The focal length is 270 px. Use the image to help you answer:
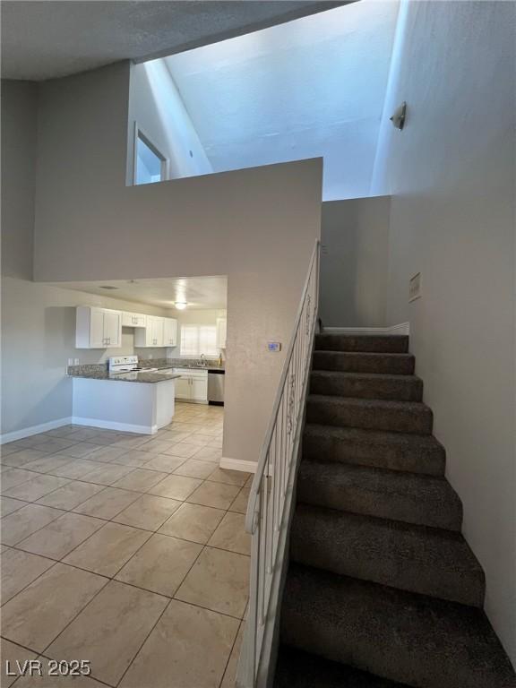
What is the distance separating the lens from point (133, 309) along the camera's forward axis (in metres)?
6.21

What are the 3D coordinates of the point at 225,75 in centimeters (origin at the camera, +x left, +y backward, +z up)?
(58, -483, 480)

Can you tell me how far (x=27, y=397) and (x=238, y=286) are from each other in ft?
12.3

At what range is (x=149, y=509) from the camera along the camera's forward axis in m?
2.44

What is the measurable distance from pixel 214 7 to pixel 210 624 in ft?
18.7

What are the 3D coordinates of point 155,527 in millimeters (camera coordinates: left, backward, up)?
(837, -2203, -1495)

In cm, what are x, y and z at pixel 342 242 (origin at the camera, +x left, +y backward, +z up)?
(-141, -450, 169)

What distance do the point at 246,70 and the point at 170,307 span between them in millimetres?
4932

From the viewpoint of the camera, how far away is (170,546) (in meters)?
2.00

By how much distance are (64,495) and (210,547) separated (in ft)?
5.39

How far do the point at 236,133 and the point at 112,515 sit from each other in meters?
7.04

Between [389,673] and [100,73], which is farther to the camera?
[100,73]

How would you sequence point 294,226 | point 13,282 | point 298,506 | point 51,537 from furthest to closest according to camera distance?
1. point 13,282
2. point 294,226
3. point 51,537
4. point 298,506

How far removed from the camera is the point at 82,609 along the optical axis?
1517 millimetres

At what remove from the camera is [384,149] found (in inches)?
179

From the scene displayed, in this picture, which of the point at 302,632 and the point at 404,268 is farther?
the point at 404,268

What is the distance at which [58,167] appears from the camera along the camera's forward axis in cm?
407

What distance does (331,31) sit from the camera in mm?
4145

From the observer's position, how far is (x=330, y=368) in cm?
267

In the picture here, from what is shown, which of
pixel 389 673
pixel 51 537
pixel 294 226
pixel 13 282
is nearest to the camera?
pixel 389 673

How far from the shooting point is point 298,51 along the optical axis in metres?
4.39

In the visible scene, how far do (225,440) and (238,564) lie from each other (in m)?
1.50

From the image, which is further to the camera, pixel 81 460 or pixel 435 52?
pixel 81 460
